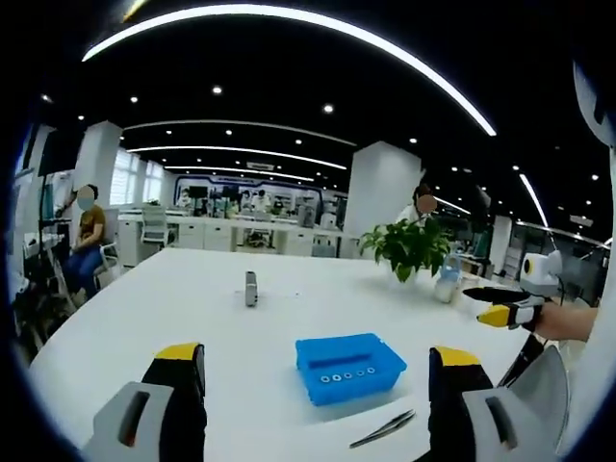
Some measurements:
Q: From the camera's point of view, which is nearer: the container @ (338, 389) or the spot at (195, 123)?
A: the container @ (338, 389)
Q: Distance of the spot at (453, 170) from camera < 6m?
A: yes
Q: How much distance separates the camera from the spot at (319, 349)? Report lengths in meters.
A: approximately 0.34m
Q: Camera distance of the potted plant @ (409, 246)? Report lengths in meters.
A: approximately 0.71m
